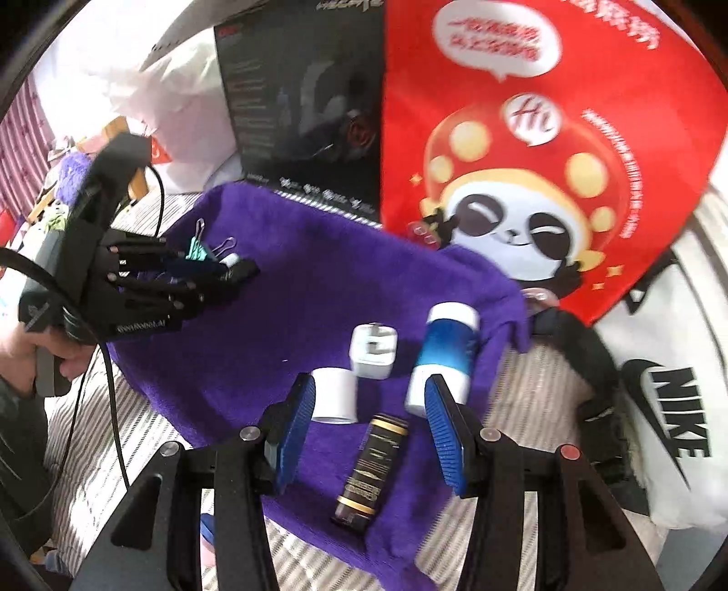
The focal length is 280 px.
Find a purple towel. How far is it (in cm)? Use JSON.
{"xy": [332, 273], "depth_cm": 23.7}
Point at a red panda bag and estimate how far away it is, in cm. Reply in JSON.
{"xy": [554, 136], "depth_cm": 11.5}
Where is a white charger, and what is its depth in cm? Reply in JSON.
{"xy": [372, 352], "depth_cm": 17.1}
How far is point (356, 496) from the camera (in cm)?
13.9
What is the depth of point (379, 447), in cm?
15.7
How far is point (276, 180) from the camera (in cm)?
30.0
